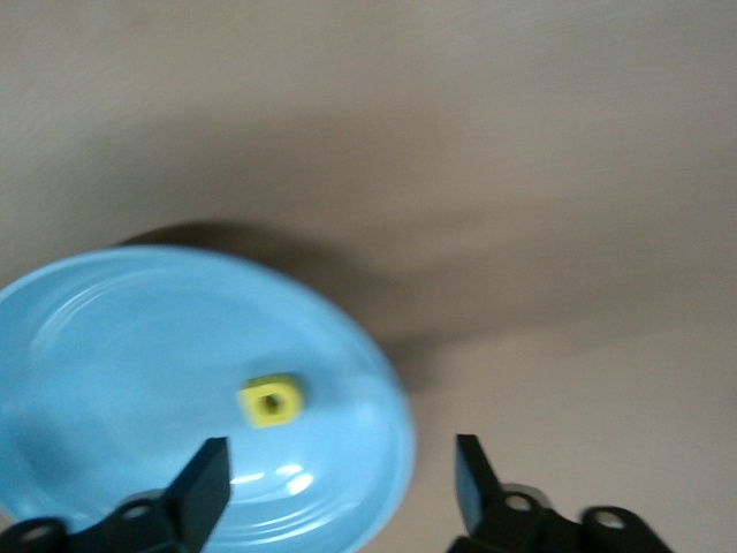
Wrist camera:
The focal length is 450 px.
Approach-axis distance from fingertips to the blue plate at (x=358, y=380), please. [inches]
About 1.5 inches.
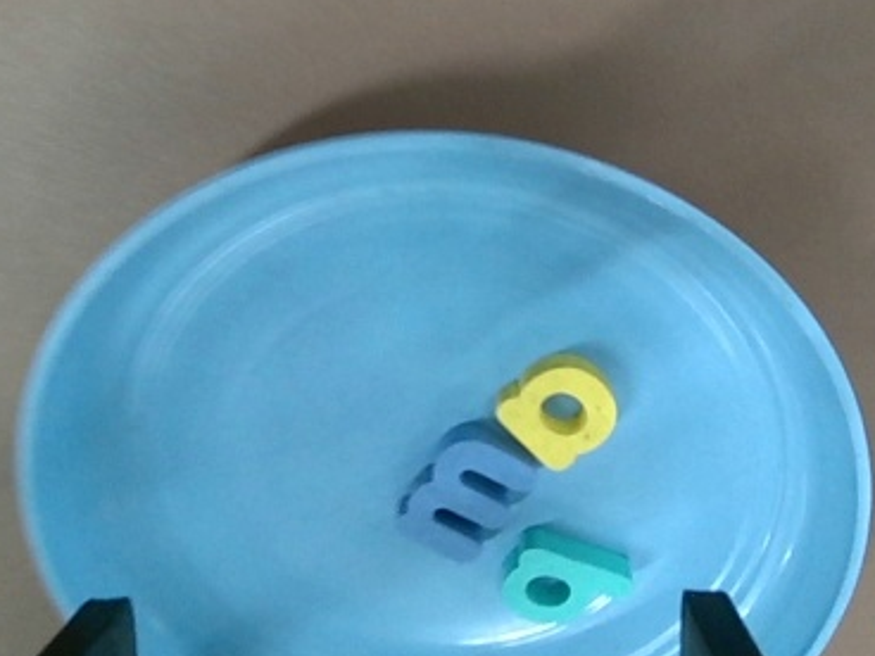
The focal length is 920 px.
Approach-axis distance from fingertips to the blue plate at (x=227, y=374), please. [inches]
About 2.4 inches.
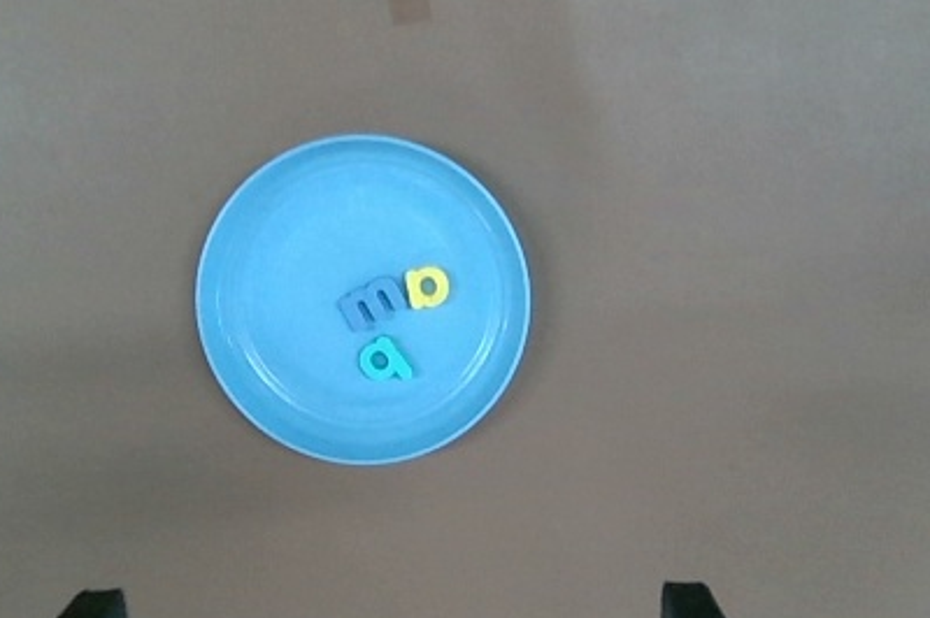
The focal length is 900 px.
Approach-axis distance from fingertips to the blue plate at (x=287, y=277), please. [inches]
About 15.4 inches.
